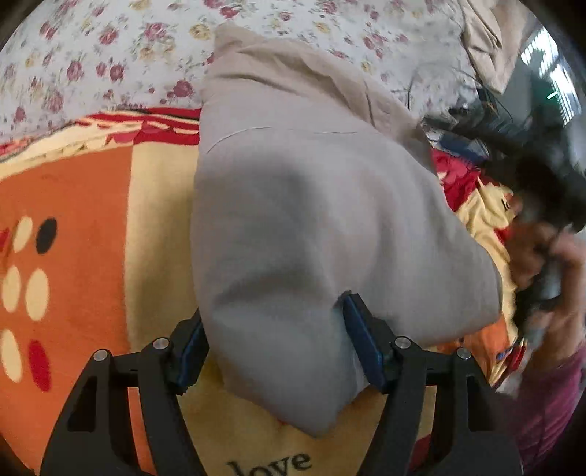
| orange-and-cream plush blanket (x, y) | (x=92, y=220) |
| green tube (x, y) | No green tube in view |
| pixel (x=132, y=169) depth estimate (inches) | 6 |
